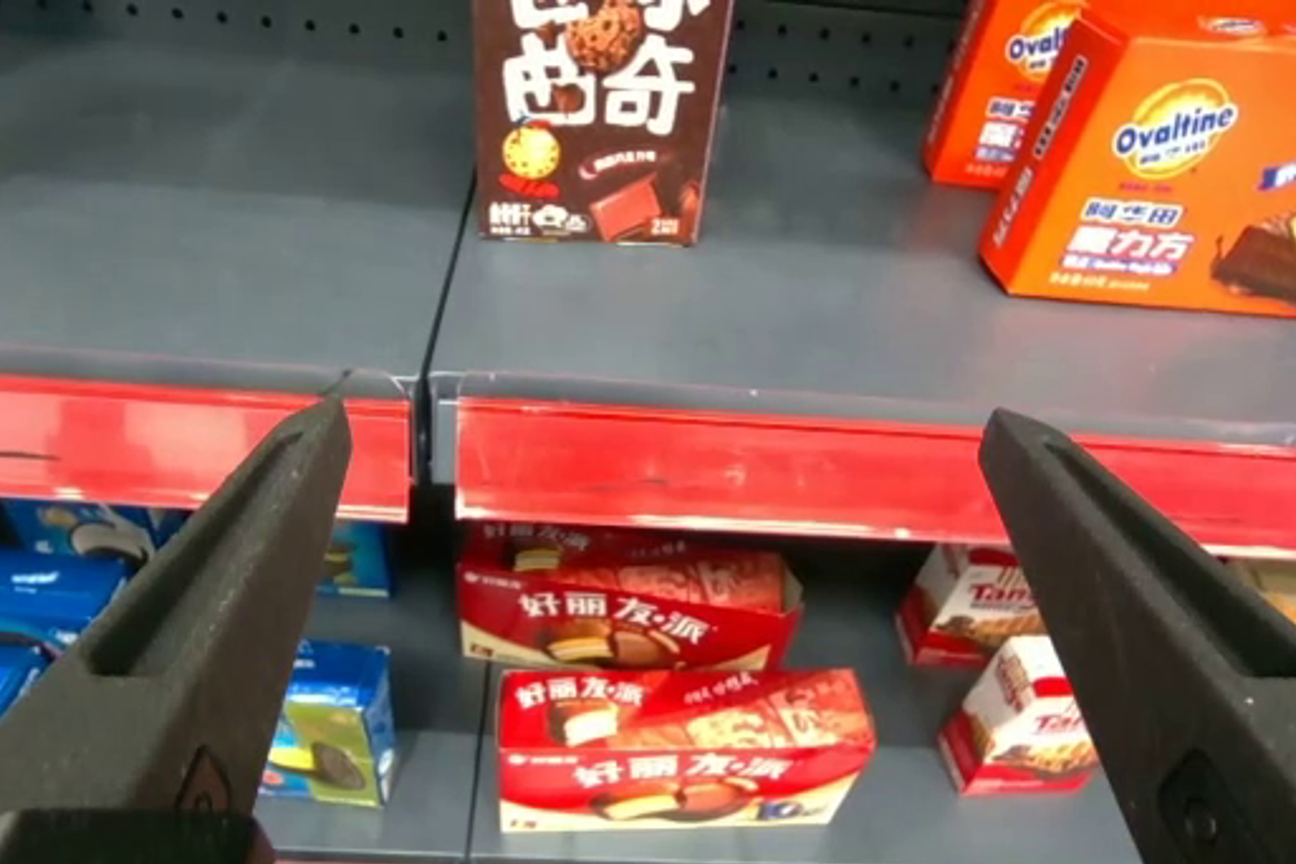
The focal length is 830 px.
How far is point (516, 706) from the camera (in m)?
0.47
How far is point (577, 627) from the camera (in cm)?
57.4
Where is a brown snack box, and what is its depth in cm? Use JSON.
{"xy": [597, 66], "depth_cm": 26.8}
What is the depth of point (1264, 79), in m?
0.26
